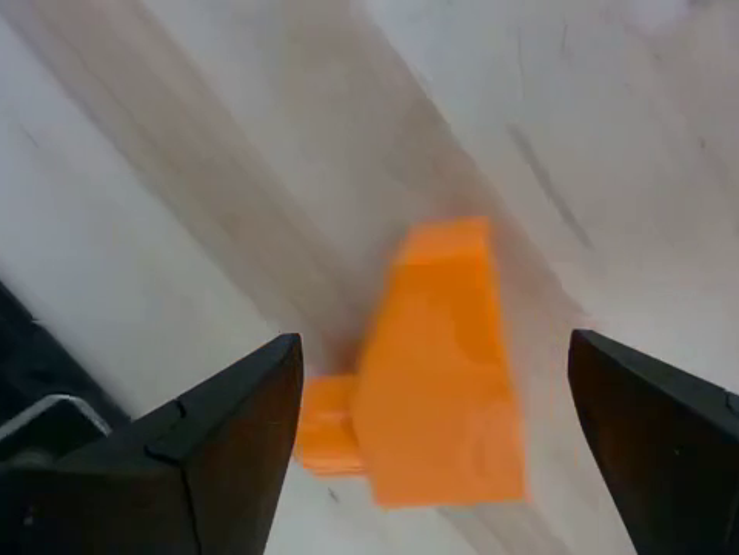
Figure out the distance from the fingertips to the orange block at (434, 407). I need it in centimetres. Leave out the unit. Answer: 1.2
